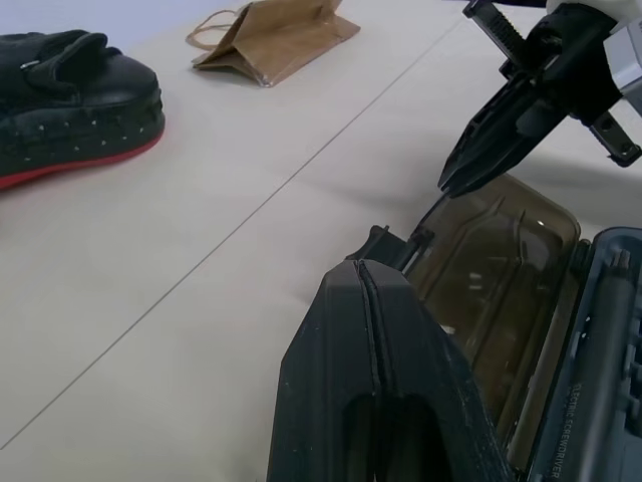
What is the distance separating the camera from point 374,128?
1.145 ft

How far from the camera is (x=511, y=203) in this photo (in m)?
0.23

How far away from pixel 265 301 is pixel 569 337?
0.487ft

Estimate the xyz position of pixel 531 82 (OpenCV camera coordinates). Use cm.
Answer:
(10.3, -7.9, 19.1)

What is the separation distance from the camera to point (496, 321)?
196mm

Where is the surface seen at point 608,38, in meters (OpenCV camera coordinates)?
(0.123, -0.088, 0.166)

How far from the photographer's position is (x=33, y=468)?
16.8cm

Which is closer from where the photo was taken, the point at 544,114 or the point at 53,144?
the point at 544,114

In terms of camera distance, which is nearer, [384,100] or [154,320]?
[154,320]

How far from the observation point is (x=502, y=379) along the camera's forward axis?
0.575 feet

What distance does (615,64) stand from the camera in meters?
0.16

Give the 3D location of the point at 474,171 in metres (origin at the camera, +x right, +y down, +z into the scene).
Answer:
(0.084, -0.040, 0.215)

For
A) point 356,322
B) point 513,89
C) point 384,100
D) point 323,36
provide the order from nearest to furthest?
point 356,322 → point 513,89 → point 384,100 → point 323,36

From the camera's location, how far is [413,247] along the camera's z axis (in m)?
0.21

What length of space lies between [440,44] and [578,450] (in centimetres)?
47.1

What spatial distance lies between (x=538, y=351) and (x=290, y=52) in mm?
410

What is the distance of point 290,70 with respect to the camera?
0.45 metres

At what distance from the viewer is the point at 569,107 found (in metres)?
0.19

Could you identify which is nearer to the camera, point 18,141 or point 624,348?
point 624,348

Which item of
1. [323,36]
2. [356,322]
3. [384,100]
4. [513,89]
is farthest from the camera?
[323,36]

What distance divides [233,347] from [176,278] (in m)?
0.07

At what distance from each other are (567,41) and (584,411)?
0.16 meters

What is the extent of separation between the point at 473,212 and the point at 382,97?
20.4 cm
